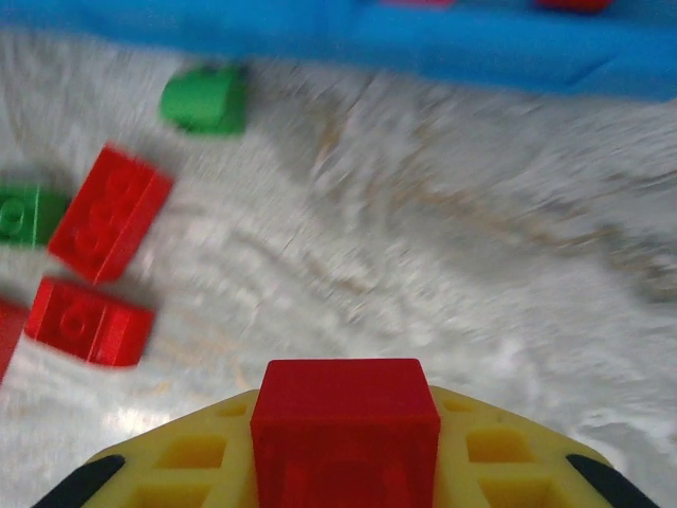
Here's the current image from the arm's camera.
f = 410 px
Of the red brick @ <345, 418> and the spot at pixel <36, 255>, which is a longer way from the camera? The spot at pixel <36, 255>, by depth.
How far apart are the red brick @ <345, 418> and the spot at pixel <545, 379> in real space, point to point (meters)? Around 0.181 meters.
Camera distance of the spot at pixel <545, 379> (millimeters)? Somewhere near 210 millimeters.
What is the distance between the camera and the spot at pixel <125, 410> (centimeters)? 22.7 centimeters.
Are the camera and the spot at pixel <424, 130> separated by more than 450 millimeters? no
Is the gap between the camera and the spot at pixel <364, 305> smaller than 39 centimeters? yes
